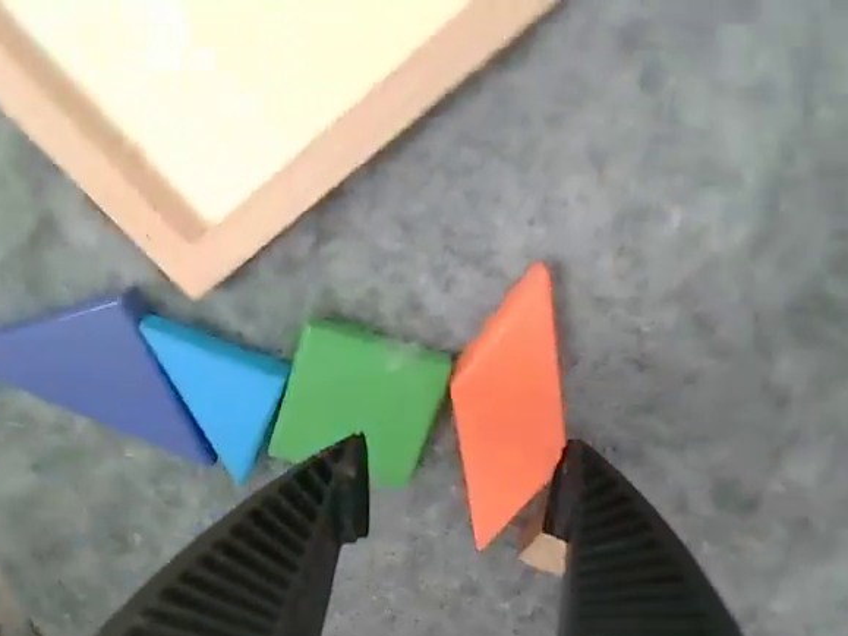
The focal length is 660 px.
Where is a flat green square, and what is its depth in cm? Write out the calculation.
Position in the image: (362, 397)
Edge pixels: (287, 383), (435, 424)
Apparent size = √((435 − 287)² + (424 − 383)²) = 154 px
True size ≈ 3.6 cm
Distance from the camera = focal length × true size / apparent size = 660 × 3.6 / 154 = 15.4 cm
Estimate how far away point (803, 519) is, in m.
0.18
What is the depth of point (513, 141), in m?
0.14
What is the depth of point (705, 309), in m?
0.16
